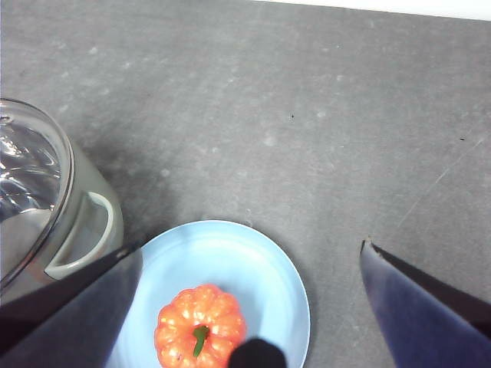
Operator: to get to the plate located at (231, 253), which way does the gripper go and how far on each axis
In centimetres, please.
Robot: left 2.2 / down 13.5 / forward 20.8
